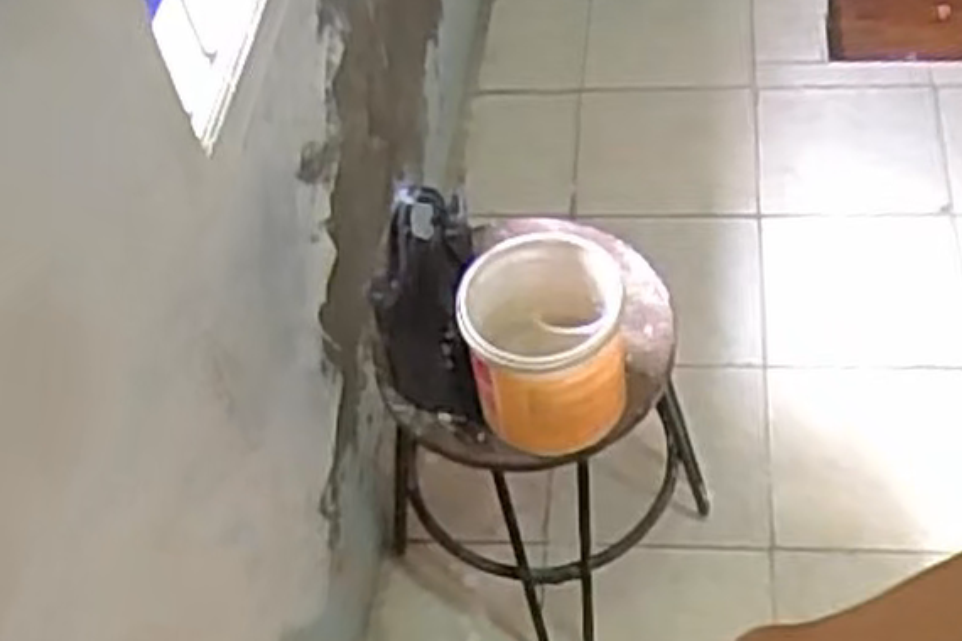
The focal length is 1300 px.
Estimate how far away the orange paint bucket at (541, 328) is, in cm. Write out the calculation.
Edges: (542, 228), (542, 457)
True span: about 22.5 cm
Span in the image = 457 - 228 = 229 px
Depth = focal length * true span / span in the image = 1300 * 22.5 / 229 = 127.7 cm
